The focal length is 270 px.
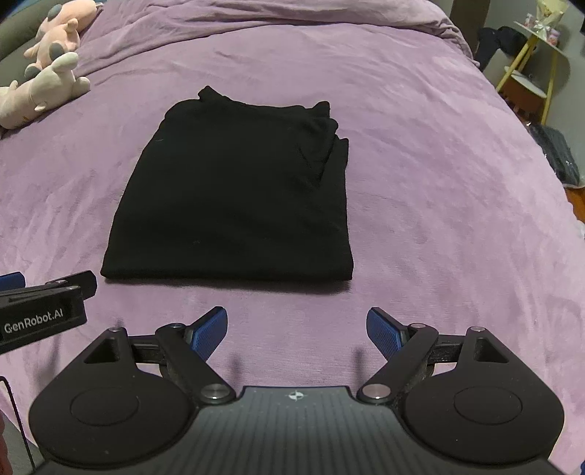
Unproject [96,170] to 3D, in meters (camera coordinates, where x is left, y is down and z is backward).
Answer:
(0.281, -0.107, -0.297)

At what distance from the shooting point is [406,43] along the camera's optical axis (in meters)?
0.527

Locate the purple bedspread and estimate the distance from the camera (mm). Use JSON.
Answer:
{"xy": [439, 183], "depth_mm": 263}

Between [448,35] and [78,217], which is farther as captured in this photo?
[448,35]

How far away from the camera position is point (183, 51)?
0.523 m

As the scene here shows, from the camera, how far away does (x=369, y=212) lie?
0.241 metres

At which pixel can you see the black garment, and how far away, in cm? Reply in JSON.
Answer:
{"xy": [230, 197], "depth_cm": 21.5}

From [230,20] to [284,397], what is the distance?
0.911 metres

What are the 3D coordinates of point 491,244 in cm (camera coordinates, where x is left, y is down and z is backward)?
(-19.2, -0.2, -21.9)

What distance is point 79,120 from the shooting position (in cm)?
39.2

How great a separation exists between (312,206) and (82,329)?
0.770ft

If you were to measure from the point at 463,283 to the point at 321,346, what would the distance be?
0.132 metres

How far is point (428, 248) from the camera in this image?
220 millimetres

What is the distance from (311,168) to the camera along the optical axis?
0.233 metres

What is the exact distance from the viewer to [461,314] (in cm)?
18.6

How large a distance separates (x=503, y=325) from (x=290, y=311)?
18.5 cm

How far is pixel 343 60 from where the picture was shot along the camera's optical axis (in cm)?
43.3

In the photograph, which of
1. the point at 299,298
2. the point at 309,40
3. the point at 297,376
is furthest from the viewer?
the point at 309,40

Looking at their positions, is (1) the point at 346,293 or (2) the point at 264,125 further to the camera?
(2) the point at 264,125
